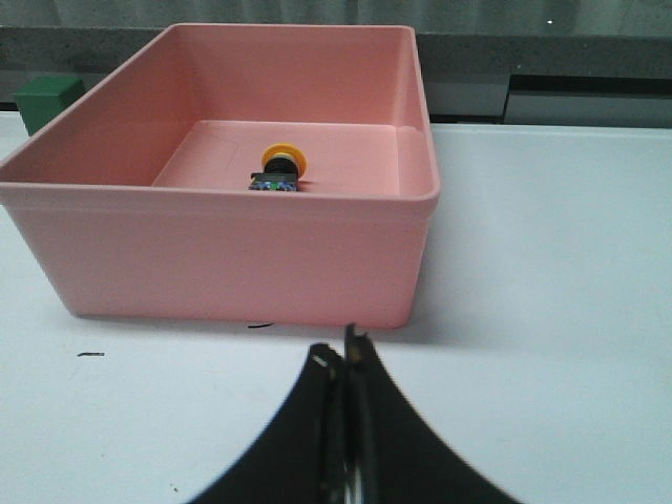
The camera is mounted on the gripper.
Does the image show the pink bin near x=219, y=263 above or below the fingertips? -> above
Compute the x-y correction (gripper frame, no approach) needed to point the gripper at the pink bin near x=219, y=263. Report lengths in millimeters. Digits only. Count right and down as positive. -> -68, 43
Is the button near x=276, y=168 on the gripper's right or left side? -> left
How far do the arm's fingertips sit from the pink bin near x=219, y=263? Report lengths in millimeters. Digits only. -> 187
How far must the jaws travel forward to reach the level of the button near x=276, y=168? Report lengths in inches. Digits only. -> 12.5
